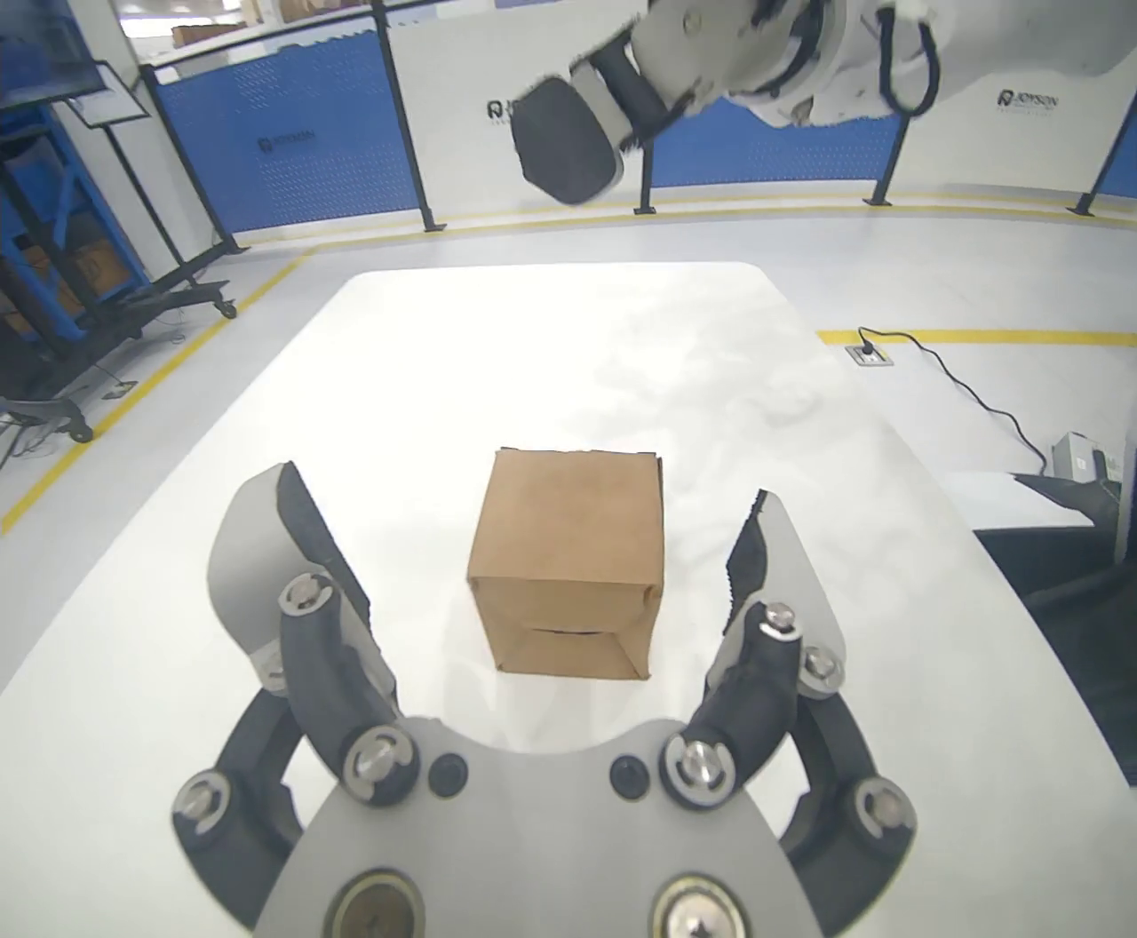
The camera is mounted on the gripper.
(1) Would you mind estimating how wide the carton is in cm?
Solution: Approximately 7.4 cm
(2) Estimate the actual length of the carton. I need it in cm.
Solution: Approximately 11.1 cm
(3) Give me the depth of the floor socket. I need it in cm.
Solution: Approximately 143.9 cm
